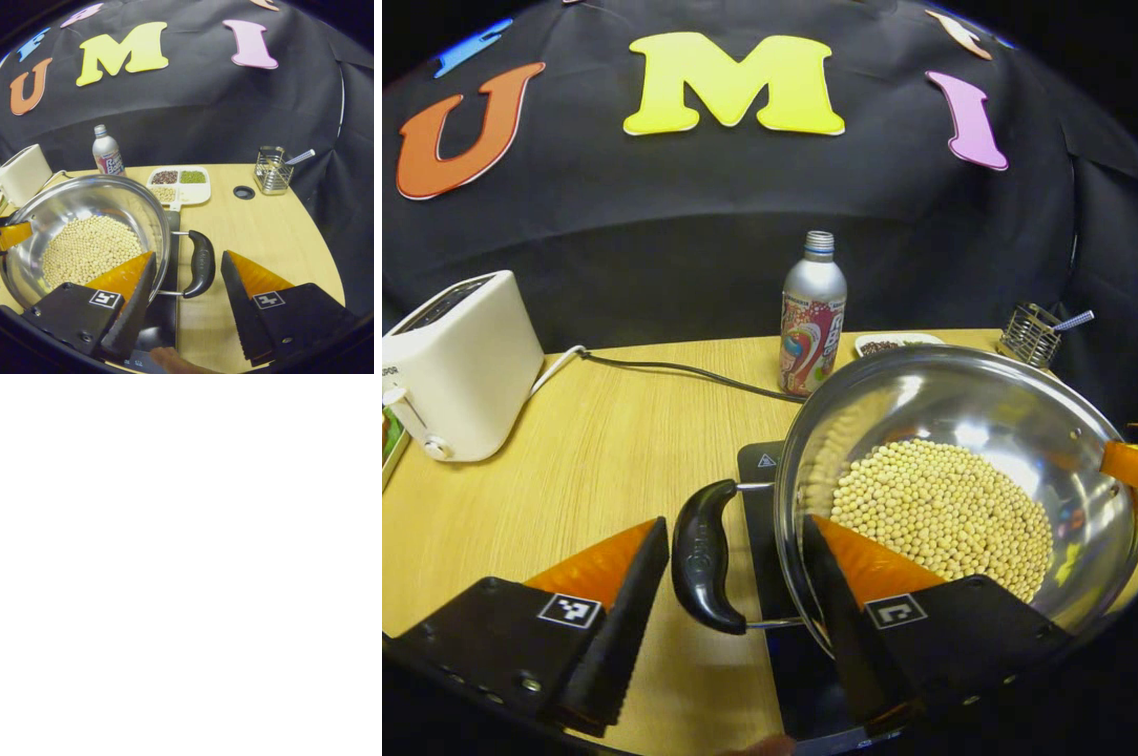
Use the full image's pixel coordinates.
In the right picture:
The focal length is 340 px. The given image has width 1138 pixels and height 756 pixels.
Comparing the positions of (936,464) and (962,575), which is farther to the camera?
(936,464)

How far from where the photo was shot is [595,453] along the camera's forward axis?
0.267 m

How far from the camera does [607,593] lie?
2.68 inches

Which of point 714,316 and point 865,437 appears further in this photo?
point 714,316

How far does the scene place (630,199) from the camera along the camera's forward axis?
0.396 meters

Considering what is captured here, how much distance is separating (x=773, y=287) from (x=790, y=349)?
264 millimetres

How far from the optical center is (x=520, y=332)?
1.054 ft

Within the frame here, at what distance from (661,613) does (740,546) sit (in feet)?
0.252

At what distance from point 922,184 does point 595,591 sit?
0.686 metres

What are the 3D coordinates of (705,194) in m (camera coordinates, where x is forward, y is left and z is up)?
(0.420, 0.075, 0.305)

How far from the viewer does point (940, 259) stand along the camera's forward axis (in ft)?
1.772

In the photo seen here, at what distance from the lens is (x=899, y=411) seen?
0.690 ft

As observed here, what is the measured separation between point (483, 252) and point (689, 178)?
0.351 metres

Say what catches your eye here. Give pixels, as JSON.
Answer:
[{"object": "dark cord", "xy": [696, 370]}]

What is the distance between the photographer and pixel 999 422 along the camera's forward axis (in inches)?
7.90

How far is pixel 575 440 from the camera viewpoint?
0.914 feet

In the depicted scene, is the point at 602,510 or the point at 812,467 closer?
the point at 812,467

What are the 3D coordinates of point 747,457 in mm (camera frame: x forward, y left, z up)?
(240, 9, -66)
